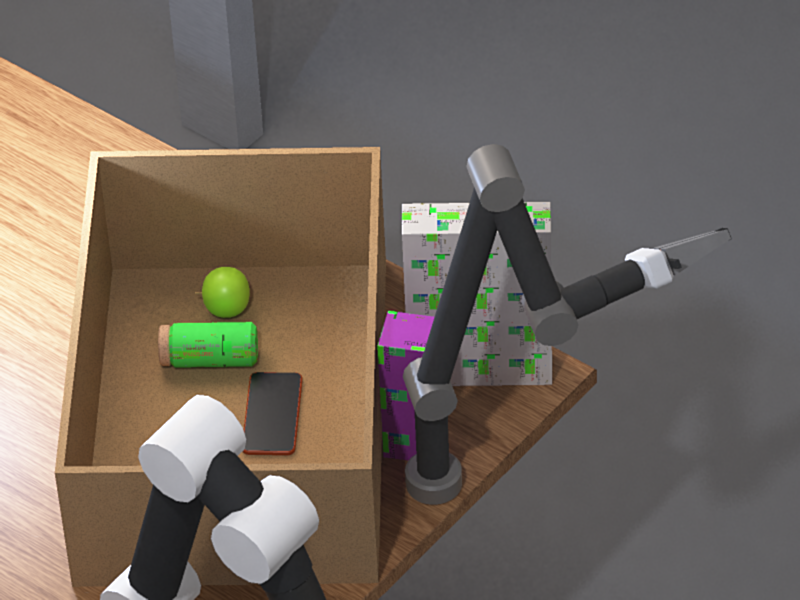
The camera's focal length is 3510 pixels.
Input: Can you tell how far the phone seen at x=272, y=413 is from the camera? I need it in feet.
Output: 15.6
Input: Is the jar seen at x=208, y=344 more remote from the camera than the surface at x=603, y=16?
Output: no
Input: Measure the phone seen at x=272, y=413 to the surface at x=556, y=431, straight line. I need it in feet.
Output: 3.0
